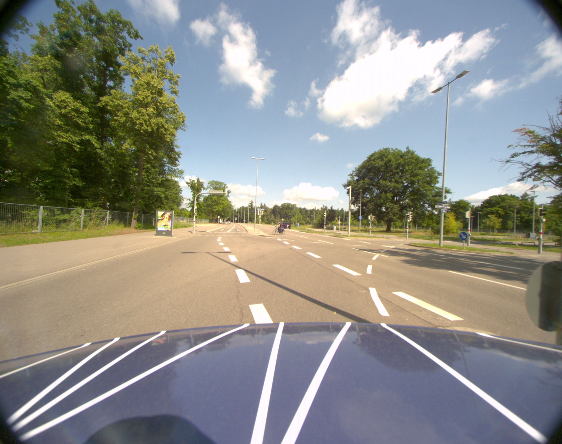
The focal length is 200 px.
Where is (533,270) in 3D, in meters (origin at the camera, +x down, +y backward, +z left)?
(1.88, -8.05, -10.27)

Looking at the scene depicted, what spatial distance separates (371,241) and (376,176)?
30.4 m

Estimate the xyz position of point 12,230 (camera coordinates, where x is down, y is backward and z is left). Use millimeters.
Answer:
(417, -12013, 16396)

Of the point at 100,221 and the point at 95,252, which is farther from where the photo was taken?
the point at 100,221

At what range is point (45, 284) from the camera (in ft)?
16.8

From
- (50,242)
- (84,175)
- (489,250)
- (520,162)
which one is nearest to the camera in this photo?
(50,242)

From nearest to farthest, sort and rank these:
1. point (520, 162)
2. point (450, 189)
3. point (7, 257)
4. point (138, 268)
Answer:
point (138, 268)
point (7, 257)
point (520, 162)
point (450, 189)

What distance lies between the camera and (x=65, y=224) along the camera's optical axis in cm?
1749

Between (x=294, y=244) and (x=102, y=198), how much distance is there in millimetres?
22677

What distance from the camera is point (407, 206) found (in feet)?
147

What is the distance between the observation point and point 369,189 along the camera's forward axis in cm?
4350

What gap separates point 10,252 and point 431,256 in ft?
65.5

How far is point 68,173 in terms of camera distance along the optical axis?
1775 cm

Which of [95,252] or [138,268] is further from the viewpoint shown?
[95,252]

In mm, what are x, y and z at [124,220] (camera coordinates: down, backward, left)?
(-418, -23590, 18852)

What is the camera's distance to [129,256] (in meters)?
9.12

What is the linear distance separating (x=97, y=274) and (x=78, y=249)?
605cm

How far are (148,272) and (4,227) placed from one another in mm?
12910

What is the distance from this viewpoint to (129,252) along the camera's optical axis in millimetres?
10240

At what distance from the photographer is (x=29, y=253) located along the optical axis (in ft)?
27.7

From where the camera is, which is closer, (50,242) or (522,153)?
(50,242)

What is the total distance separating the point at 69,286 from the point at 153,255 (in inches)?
183

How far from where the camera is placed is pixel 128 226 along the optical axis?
77.6ft
